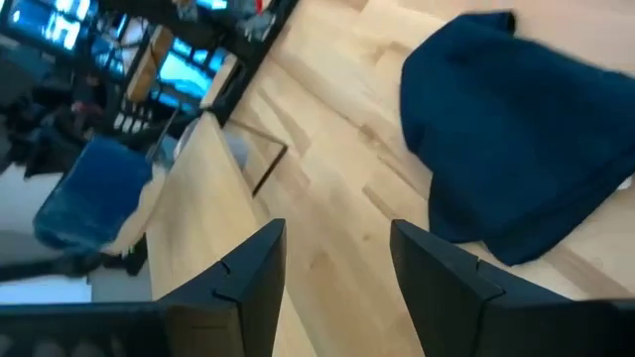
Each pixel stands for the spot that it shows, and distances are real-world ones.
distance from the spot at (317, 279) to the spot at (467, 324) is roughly 14.4 inches
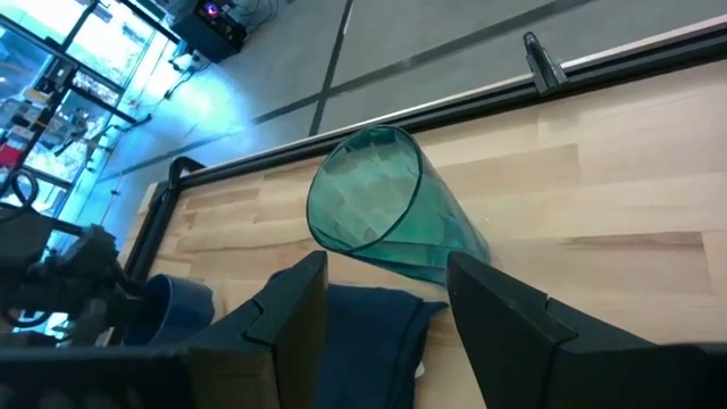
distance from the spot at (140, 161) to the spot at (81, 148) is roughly 33.7 inches
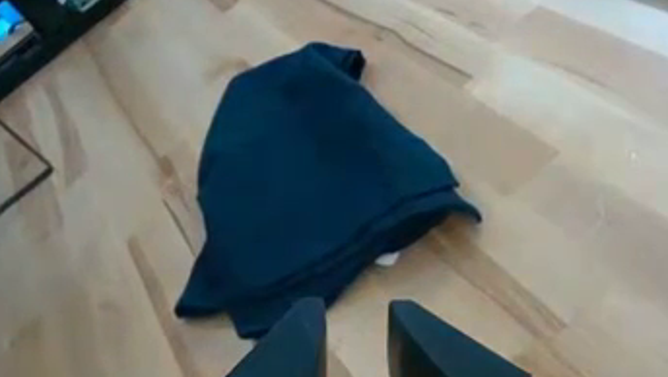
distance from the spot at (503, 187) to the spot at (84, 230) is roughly 14.3 inches
